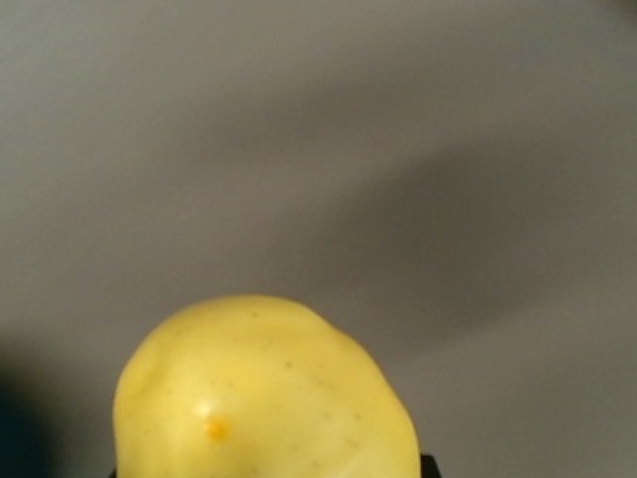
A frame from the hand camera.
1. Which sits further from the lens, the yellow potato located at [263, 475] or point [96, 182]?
point [96, 182]
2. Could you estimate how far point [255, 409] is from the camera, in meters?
roughly 0.117 m
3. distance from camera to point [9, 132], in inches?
roughly 11.5 in
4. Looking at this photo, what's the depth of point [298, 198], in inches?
roughly 12.6 in
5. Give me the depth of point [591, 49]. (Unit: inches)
roughly 12.7 in
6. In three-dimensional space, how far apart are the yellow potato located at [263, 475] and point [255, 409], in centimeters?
roughly 1.1 cm
